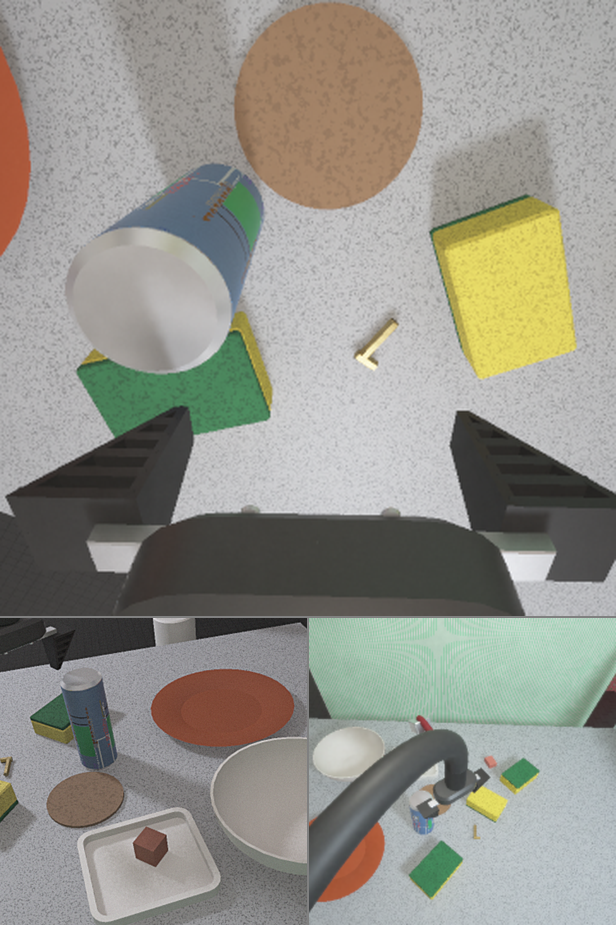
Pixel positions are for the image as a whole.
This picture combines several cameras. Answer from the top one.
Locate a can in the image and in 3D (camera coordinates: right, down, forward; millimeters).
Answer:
(168, 272), at (-42, -11, 134)

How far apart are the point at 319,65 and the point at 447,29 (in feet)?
0.220

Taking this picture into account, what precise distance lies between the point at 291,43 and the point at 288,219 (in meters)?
0.091

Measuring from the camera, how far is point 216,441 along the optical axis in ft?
1.122

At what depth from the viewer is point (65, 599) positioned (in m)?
1.981

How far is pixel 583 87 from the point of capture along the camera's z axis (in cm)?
23.0

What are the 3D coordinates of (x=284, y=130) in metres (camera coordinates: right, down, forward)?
(-0.012, -0.096, 0.237)

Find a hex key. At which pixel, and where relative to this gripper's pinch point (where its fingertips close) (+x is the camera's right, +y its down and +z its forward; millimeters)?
[373, 344], offset (40, -18, 135)

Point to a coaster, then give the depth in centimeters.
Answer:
(329,105), 23.1 centimeters

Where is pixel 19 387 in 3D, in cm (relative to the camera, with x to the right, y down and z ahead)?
(-20.7, 5.7, 31.8)

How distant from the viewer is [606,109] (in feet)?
0.771

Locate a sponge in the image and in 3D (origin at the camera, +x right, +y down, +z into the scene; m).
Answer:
[204,387], at (-0.066, 0.051, 0.279)

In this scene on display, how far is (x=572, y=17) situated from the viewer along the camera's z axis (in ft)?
0.710

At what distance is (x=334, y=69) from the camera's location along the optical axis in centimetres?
22.3

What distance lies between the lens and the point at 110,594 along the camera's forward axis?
1966mm

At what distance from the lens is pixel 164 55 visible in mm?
224
